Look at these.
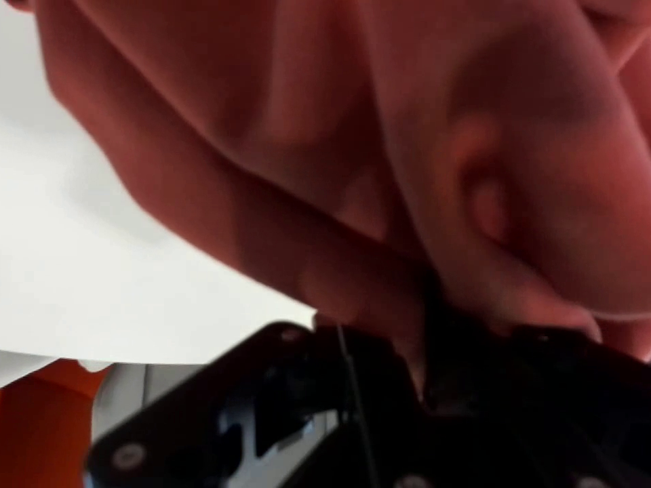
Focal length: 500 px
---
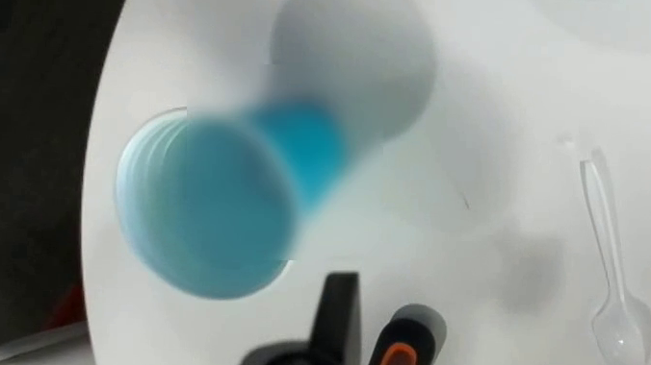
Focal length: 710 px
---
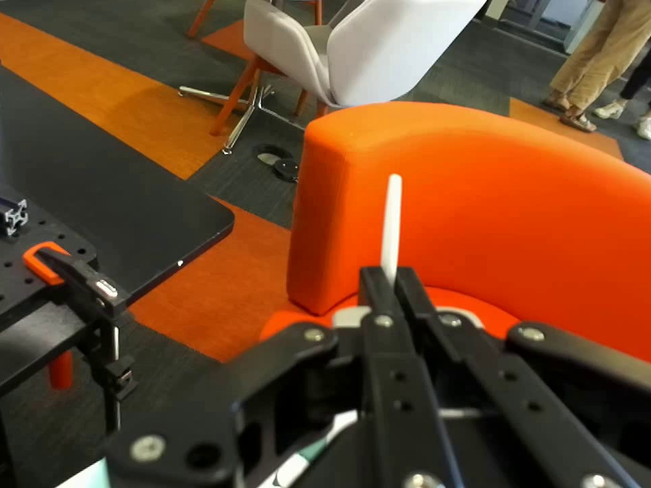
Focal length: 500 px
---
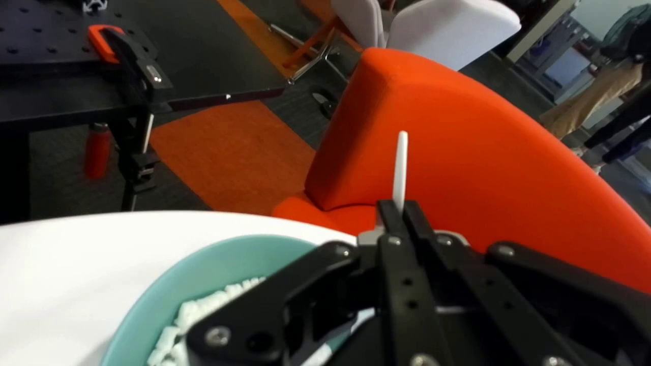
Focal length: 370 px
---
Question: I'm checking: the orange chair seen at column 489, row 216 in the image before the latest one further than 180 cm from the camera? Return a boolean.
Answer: false

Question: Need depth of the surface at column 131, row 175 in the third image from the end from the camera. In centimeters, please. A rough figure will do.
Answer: 34 cm

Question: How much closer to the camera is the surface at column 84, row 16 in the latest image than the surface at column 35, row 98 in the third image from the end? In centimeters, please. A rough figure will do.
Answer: 107 cm

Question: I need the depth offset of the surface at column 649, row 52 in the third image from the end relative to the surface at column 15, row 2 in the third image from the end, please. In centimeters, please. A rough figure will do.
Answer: -100 cm

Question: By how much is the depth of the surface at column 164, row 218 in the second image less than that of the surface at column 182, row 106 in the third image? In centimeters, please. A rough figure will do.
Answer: 176 cm

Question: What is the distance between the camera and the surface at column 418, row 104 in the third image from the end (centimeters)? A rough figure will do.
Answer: 41 cm

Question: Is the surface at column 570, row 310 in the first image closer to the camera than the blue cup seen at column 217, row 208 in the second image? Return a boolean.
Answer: true

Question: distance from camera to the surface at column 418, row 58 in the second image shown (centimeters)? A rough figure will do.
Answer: 40 cm

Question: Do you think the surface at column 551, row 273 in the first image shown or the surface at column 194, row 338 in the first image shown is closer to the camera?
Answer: the surface at column 551, row 273 in the first image shown

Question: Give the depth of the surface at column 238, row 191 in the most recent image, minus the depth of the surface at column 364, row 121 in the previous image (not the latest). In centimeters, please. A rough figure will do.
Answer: 52 cm

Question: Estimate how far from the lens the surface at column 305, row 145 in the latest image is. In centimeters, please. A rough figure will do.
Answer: 167 cm

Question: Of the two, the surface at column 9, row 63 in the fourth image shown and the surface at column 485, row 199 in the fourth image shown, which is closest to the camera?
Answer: the surface at column 9, row 63 in the fourth image shown

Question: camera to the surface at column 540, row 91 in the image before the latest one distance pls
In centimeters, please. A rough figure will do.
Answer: 378 cm

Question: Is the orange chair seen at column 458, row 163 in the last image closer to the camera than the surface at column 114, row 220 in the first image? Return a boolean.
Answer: false

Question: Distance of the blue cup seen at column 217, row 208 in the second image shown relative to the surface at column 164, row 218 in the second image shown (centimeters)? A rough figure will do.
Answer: 4 cm

